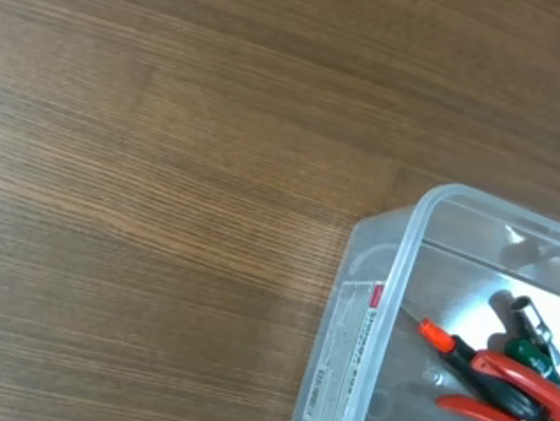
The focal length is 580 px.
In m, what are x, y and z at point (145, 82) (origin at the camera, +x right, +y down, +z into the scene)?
(-0.079, -0.074, 0.335)

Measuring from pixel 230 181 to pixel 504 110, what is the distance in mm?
197

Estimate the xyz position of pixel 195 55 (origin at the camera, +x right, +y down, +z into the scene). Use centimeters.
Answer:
(-5.1, -9.2, 34.5)

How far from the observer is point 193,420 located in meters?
0.328

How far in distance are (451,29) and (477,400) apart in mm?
244

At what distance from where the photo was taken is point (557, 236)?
0.956 feet

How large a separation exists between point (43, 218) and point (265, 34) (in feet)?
0.567

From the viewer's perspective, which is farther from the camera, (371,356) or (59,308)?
(59,308)

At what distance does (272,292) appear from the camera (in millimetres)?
348

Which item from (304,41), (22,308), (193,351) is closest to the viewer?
(22,308)

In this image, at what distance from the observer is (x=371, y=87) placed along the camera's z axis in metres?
0.377

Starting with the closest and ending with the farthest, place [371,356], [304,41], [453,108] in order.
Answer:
1. [371,356]
2. [304,41]
3. [453,108]

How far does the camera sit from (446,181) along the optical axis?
1.270 ft

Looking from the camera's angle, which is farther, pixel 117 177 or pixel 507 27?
pixel 507 27

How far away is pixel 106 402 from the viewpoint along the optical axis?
1.031ft

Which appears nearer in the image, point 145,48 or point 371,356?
point 371,356

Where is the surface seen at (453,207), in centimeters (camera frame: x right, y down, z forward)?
(8.5, -0.1, 29.2)

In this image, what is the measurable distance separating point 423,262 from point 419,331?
0.044 m

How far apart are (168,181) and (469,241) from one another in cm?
18.6

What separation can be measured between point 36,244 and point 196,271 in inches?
3.62

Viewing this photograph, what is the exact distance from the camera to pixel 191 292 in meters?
0.333

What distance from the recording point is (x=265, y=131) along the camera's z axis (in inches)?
13.95

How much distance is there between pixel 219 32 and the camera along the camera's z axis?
13.81 inches
